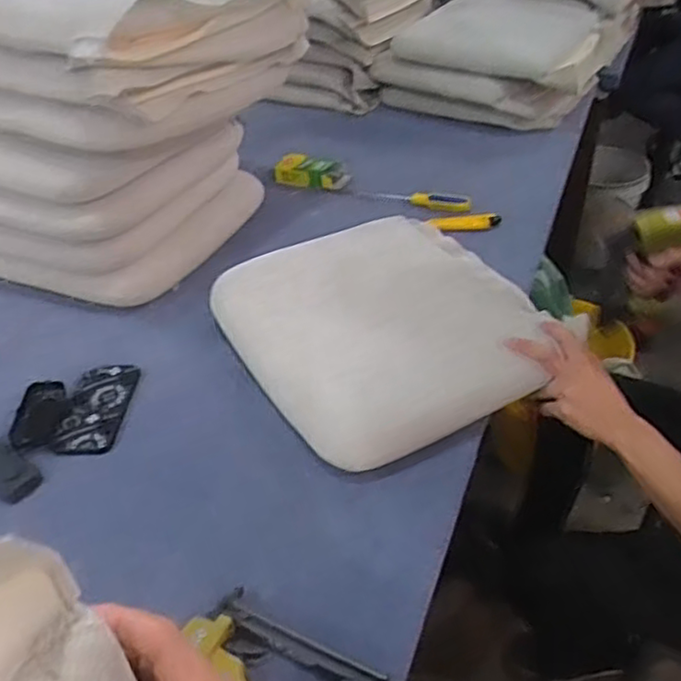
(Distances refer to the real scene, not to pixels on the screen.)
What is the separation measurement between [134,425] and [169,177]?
0.46 meters

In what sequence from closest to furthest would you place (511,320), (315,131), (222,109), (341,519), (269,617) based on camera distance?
(269,617) → (341,519) → (511,320) → (222,109) → (315,131)

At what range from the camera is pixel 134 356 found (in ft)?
3.45

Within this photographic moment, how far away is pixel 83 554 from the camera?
0.76 metres

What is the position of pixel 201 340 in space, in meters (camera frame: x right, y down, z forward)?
(-0.216, -0.001, 1.073)

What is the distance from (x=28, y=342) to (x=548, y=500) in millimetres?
1077

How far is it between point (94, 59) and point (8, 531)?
594mm

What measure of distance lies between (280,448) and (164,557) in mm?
196

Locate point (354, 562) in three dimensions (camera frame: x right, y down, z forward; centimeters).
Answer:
(1.6, 24.5, 76.2)

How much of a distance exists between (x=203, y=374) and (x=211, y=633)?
42.6 cm

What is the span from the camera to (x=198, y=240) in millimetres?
1284

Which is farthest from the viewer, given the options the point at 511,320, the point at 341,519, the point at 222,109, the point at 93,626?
the point at 222,109

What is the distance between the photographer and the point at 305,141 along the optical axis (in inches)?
67.11

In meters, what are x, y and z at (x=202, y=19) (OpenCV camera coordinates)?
(-0.209, -0.487, 1.050)

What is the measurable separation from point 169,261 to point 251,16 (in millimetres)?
431

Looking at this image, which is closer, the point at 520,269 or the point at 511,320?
the point at 511,320

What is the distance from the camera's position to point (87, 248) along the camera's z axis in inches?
44.64

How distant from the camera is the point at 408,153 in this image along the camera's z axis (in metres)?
1.64

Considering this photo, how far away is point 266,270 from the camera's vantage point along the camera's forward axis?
1.09 meters

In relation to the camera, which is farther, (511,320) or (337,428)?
(511,320)

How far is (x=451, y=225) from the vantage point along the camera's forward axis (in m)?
1.36

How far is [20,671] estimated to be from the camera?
0.28m

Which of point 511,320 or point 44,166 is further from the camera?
point 44,166
